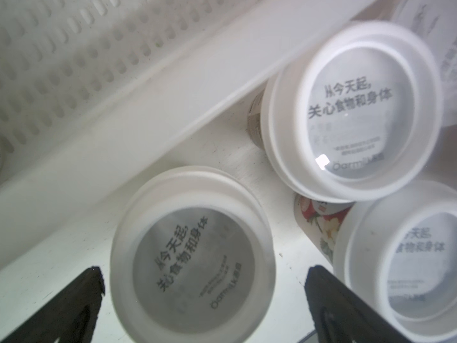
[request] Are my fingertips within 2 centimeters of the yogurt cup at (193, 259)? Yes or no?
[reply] yes
